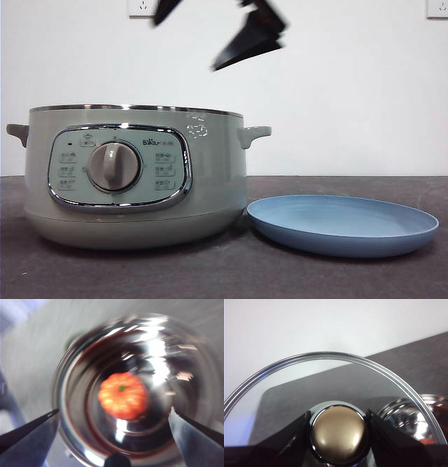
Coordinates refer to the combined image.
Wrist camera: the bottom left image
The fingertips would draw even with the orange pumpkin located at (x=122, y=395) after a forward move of 102 millimetres.
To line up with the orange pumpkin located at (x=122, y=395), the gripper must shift right.
